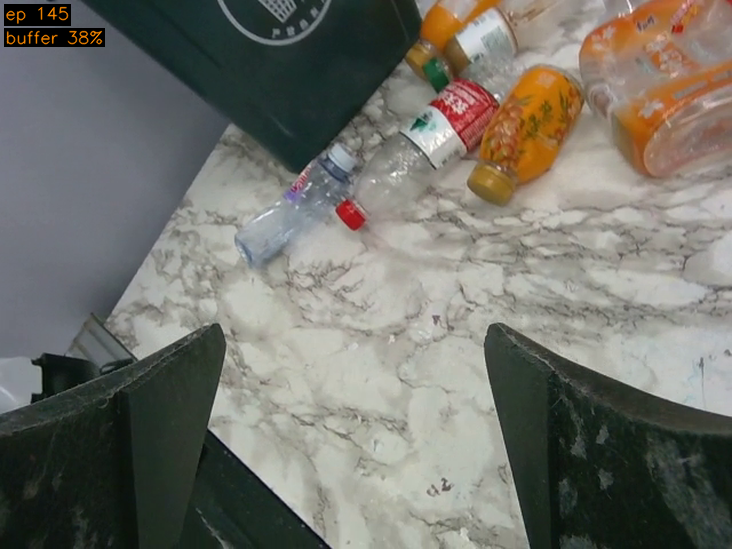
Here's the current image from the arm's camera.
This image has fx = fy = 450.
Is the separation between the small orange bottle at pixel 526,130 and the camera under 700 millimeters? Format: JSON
{"result": true}
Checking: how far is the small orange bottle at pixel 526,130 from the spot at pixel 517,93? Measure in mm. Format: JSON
{"result_mm": 35}
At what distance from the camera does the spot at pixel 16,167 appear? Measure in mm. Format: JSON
{"result_mm": 592}
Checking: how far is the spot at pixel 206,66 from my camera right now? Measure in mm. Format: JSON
{"result_mm": 436}
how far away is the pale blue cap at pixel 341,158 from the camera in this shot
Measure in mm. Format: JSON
{"result_mm": 501}
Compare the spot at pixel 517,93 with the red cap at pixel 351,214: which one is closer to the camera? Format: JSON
{"result": "spot at pixel 517,93"}
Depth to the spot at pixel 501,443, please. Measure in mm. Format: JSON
{"result_mm": 331}
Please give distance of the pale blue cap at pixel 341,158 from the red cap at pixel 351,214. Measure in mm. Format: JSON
{"result_mm": 85}
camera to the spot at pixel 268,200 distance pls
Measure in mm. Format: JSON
{"result_mm": 602}
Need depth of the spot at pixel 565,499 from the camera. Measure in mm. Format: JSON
{"result_mm": 88}
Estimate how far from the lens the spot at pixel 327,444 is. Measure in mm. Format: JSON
{"result_mm": 406}
